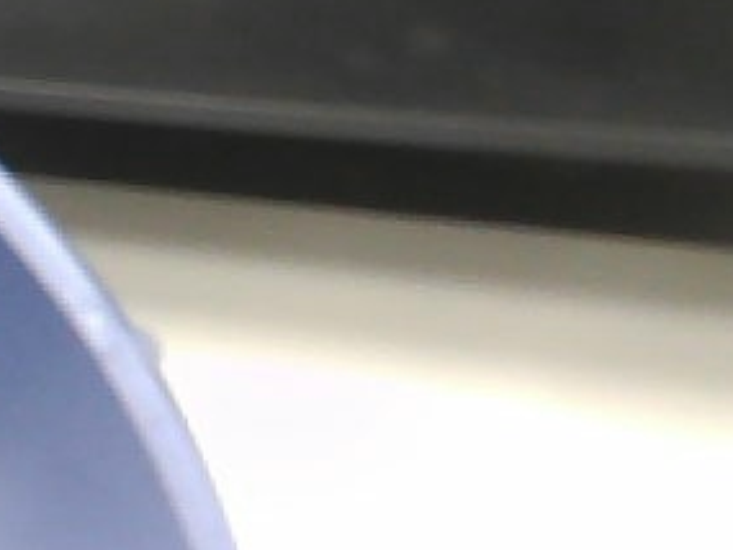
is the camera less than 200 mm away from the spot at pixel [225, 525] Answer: Yes.
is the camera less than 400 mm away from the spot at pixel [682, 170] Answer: Yes.
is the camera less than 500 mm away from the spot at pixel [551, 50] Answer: Yes.
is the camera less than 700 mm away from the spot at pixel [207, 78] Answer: Yes.
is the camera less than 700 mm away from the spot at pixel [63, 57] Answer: Yes.
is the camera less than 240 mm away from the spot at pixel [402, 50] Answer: No.
